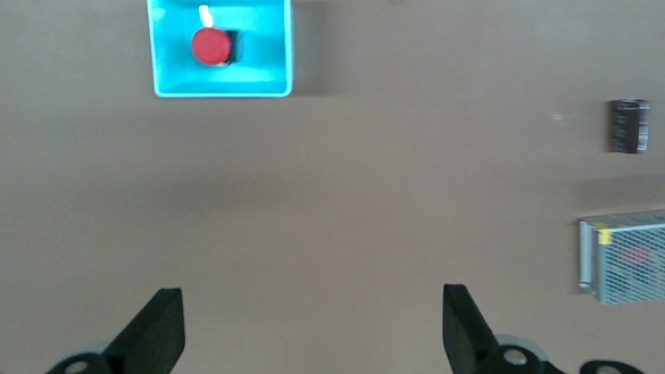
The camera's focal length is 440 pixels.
- distance left right from fingers to the cyan bin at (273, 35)?
(A) right by 7 centimeters (B) left by 7 centimeters
- B
- sideways move needed to align with the red button?
(A) left by 12 centimeters (B) right by 12 centimeters
- A
- how far is the red button in front of gripper along the direction its pointing
(A) 29 centimeters (B) 93 centimeters (C) 43 centimeters (D) 63 centimeters
- A
